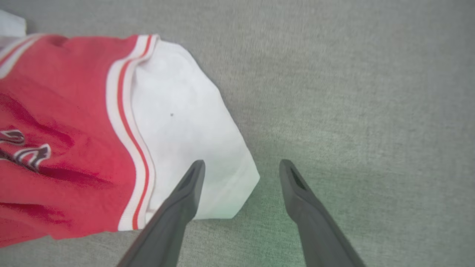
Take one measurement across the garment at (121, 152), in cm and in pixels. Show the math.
True span ≈ 13.9 cm
Edge pixels: (107, 37), (131, 229)
Span in pixels = √((131 - 107)² + (229 - 37)²) = 193 px
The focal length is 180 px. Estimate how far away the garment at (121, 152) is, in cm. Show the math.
Distance = focal length · true span / span in pixels = 180 · 13.9 / 193 = 13.0 cm
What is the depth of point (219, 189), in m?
0.123
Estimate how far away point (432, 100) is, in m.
0.136
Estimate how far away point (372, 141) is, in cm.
13.1
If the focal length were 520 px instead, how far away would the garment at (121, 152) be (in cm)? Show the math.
Distance = focal length · true span / span in pixels = 520 · 13.9 / 193 = 37.5 cm
